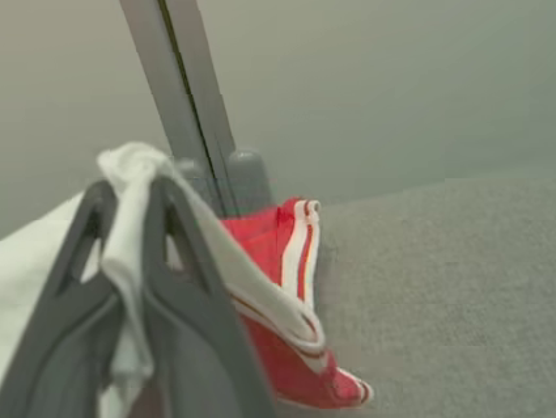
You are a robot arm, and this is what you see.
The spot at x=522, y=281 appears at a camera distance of 361 millimetres.
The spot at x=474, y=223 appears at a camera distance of 407 millimetres.
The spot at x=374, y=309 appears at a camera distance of 356 millimetres.
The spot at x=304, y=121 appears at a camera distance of 704 millimetres.
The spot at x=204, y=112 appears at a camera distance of 692 millimetres.
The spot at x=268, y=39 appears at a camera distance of 652 millimetres.
